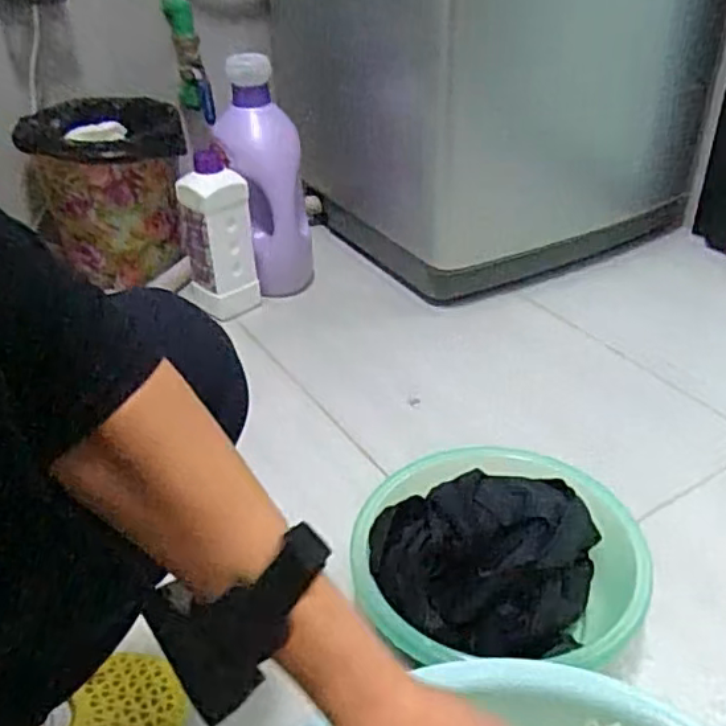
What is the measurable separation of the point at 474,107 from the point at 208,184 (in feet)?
2.291

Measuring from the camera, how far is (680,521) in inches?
31.09

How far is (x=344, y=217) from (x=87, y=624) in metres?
0.953

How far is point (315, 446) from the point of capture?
37.86 inches

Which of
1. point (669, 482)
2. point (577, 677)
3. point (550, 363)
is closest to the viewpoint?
point (577, 677)

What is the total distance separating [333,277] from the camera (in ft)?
4.083

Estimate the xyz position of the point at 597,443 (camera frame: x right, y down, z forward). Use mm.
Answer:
(284, 98, 913)

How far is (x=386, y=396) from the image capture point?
104.0 cm

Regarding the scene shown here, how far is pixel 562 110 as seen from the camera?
1493mm

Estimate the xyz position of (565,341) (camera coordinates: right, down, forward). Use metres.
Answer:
(0.280, -0.029, 1.048)

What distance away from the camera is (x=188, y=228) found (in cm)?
107.3

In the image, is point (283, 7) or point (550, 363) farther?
point (283, 7)

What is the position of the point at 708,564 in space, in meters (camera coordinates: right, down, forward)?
(0.342, 0.199, 0.744)

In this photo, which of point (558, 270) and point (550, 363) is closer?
point (550, 363)

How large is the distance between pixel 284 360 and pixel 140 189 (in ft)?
1.062

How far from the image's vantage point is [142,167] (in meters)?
1.085

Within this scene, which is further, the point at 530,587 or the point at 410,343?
the point at 410,343

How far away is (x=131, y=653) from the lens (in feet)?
2.045

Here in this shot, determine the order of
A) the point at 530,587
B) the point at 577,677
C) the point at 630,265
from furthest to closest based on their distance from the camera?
the point at 630,265
the point at 530,587
the point at 577,677

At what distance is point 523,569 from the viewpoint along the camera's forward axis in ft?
2.006

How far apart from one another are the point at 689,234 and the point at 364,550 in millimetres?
978

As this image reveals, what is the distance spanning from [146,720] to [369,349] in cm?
61.7

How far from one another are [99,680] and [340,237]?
2.884 ft
